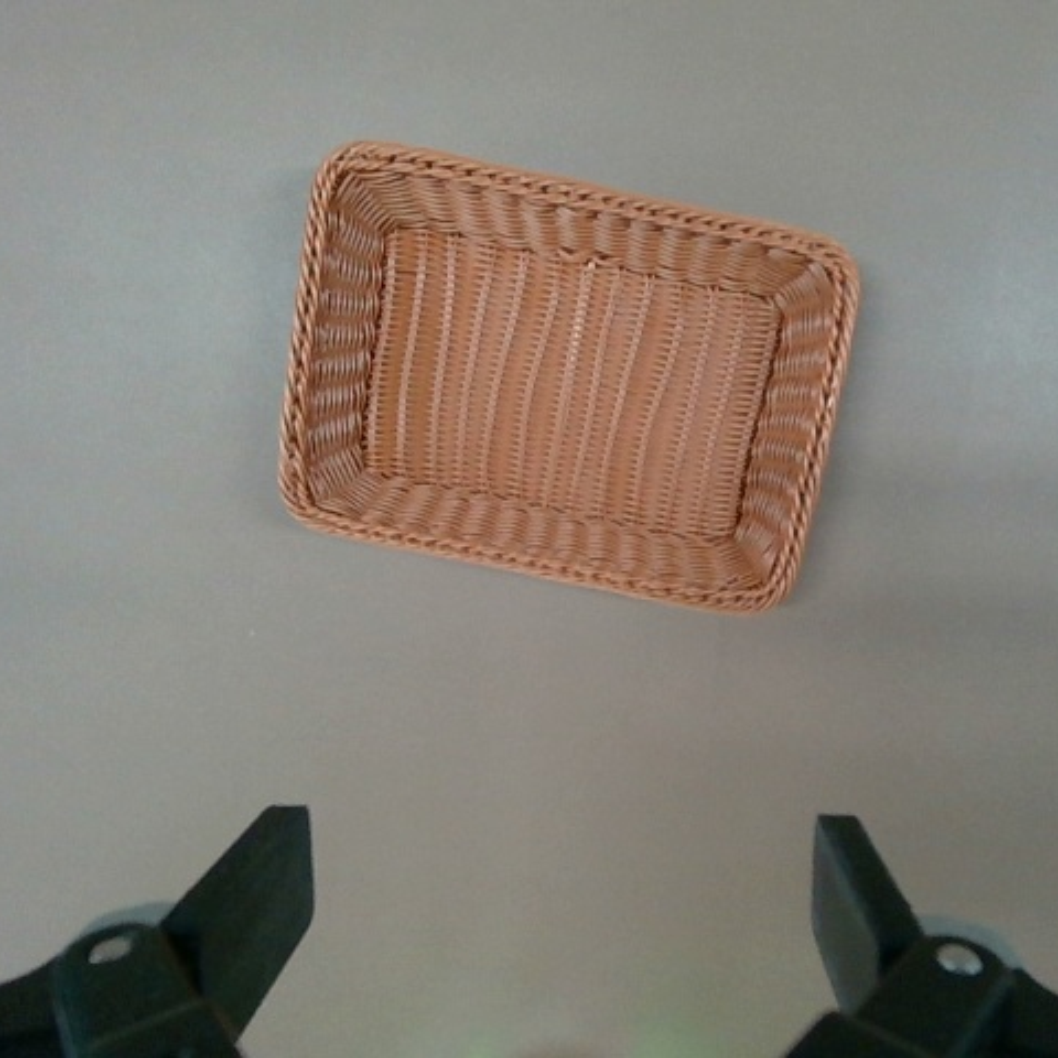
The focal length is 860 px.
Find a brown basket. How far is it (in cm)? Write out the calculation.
Position in the image: (563, 380)
Endpoints: (296, 325), (828, 433)
Apparent span = sqrt((828 - 296)**2 + (433 - 325)**2) = 543 px
Actual span ~ 34.3 cm
Depth = focal length * actual span / apparent span = 860 * 34.3 / 543 = 54.3 cm
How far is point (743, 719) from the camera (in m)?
0.646
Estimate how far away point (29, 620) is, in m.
0.634
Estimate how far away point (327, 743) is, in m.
0.651
